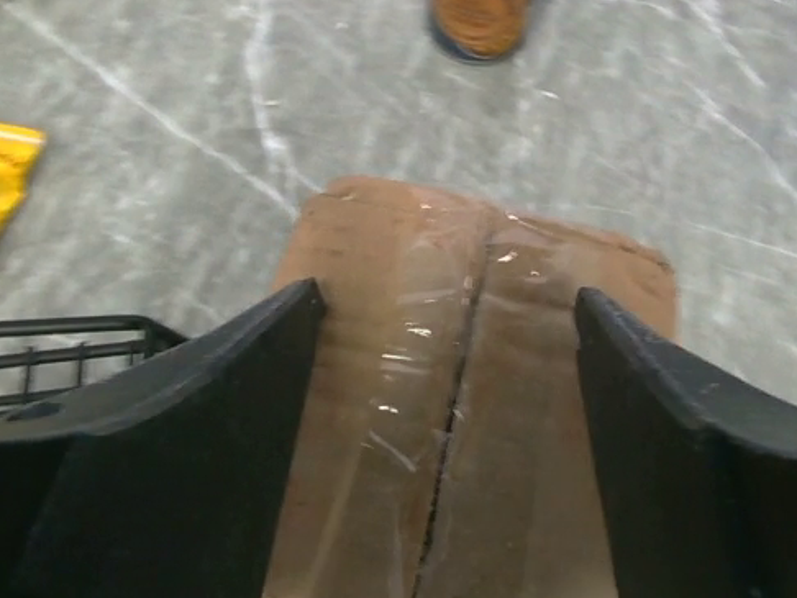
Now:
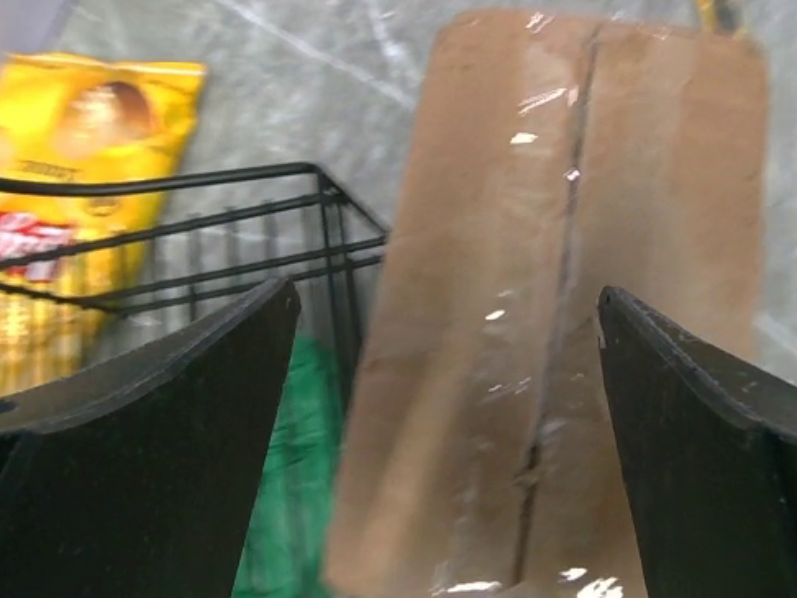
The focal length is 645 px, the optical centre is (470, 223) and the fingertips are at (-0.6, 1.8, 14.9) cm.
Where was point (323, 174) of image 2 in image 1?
[155, 327]
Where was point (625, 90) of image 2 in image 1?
[520, 307]
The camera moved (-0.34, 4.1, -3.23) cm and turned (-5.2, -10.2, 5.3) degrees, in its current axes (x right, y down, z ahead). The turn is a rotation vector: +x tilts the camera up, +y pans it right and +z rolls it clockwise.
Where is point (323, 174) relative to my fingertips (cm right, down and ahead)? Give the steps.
Match in image 1: (155, 327)
Lens distortion: small
With the camera's turn undone = (155, 327) rotated by (5.2, 10.2, -5.3) degrees = (297, 284)
Shift in y = 284 - 174 = 110 px
Pixels from centre = 284 - 223 = 61 px
Depth = (focal length * move down - pixels from centre * move ahead) / shift = (645 * 4.1 - 61 * (-3.23)) / 110 = (2644.5 - (-197.03)) / 110 = 2841.53 / 110 = 25.8 cm
Right of the camera = (x - centre x) * depth / focal length = (323 - 470) * 25.8 / 645 = -5.9 cm
Down from the camera = (y - centre y) * depth / focal length = (174 - 223) * 25.8 / 645 = -2.0 cm
Offset = (right, down, depth) - fingertips = (-5.9, -2.0, 25.8) - (-0.6, 1.8, 14.9) = (-5.3, -3.8, 10.9) cm
Between the fingers? no
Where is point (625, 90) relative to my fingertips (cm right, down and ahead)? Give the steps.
Match in image 1: (520, 307)
Lens distortion: small
With the camera's turn undone = (520, 307) rotated by (5.2, 10.2, -5.3) degrees = (643, 239)
Shift in y = 239 - 90 = 149 px
Pixels from centre = 239 - 223 = 16 px
Depth = (focal length * move down - pixels from centre * move ahead) / shift = (645 * 4.1 - 16 * (-3.23)) / 149 = (2644.5 - (-51.68)) / 149 = 2696.18 / 149 = 18.1 cm
Right of the camera = (x - centre x) * depth / focal length = (625 - 470) * 18.1 / 645 = 4.3 cm
Down from the camera = (y - centre y) * depth / focal length = (90 - 223) * 18.1 / 645 = -3.7 cm
Offset = (right, down, depth) - fingertips = (4.3, -3.7, 18.1) - (-0.6, 1.8, 14.9) = (4.9, -5.5, 3.2) cm
Between the fingers? no
